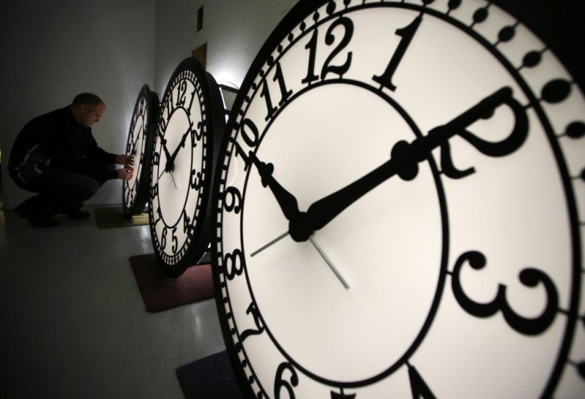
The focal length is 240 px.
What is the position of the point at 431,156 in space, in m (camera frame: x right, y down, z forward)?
(0.18, -0.05, 0.31)

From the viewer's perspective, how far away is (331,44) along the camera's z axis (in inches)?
17.4

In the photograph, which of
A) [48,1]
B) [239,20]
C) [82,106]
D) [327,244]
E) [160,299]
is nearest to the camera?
[327,244]

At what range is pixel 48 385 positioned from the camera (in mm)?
656

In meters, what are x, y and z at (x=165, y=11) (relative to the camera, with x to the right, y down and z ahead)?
(-1.29, -1.92, 2.47)

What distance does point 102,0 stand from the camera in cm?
252

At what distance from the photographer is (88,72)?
256cm

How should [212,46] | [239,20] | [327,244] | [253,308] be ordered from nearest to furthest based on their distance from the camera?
[327,244], [253,308], [239,20], [212,46]

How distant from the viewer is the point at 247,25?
1.25 metres

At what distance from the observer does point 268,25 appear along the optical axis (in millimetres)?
1114

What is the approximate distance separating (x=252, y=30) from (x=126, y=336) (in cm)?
143

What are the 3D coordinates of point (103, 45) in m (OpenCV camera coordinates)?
(-2.02, -1.64, 2.59)

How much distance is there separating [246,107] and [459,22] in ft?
1.58

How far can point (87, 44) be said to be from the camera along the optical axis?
2.51 meters

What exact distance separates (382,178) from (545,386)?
257mm

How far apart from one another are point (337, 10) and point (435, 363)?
0.56m

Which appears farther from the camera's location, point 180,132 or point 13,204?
point 13,204

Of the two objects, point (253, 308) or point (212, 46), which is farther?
point (212, 46)

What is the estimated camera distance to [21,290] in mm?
1005

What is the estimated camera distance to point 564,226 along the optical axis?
22 cm

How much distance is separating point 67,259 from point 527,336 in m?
1.82

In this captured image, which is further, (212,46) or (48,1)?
(48,1)

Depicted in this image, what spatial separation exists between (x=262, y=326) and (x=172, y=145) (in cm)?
93
